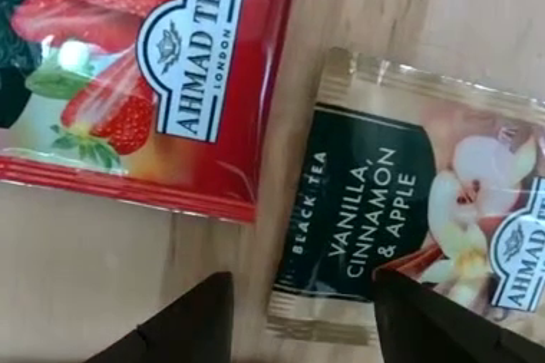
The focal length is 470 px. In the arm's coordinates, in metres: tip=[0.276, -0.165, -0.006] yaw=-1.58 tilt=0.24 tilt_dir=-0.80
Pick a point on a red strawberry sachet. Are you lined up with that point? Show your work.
Red strawberry sachet: pixel (75, 78)
Where the gripper would land: (306, 292)
Error right in the image: about -0.048 m
Error up in the image: about 0.048 m
Image right, in the arm's axes = (cos(yaw), sin(yaw)) = (cos(-1.58), sin(-1.58)) = (-0.009, -1.000)
Image up, in the arm's axes = (-sin(yaw), cos(yaw)) = (1.000, -0.009)
Move = error right * image right + error up * image up = -0.048 * (-0.009, -1.000) + 0.048 * (1.000, -0.009) = (0.048, 0.048) m
New position = tip + move = (0.276, -0.165) + (0.048, 0.048) = (0.324, -0.117) m
Distance to move = sqrt(0.048^2 + 0.048^2) = 0.068 m
Lined up (within 0.02 m)? 0.068 >= 0.02, so no
